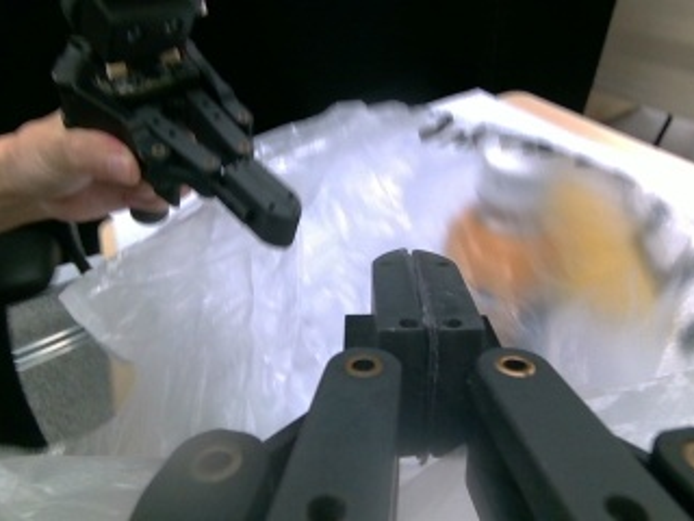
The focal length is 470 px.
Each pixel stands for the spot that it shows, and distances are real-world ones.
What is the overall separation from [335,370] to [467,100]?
0.62 meters

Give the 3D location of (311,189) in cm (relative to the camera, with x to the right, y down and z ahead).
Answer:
(-3.6, -7.3, 49.1)

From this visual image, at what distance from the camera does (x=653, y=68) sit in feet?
4.47

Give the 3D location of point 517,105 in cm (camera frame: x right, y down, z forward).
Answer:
(22.0, -20.0, 59.8)

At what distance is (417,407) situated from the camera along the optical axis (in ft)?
0.26

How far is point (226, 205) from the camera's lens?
22.4 cm

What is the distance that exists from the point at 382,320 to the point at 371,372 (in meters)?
0.01

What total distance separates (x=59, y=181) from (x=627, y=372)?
1.163 feet

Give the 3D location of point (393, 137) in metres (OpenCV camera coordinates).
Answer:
(0.056, -0.145, 0.556)

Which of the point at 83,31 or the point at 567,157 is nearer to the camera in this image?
the point at 83,31

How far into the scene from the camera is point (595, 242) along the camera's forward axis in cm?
38.0

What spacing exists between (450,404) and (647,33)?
1.68 metres

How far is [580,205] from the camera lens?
42.1 cm

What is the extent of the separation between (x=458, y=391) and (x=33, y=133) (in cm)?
27.0

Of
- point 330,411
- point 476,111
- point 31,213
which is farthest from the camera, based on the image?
point 476,111

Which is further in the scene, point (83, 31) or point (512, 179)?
point (512, 179)

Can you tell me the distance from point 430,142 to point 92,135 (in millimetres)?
389

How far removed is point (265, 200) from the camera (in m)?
0.21

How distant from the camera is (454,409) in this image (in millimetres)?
79

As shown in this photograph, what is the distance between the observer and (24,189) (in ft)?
0.90

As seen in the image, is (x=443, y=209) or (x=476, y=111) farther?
(x=476, y=111)

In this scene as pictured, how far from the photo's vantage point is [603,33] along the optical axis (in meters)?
1.25

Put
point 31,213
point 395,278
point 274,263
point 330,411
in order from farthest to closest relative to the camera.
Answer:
point 274,263, point 31,213, point 395,278, point 330,411
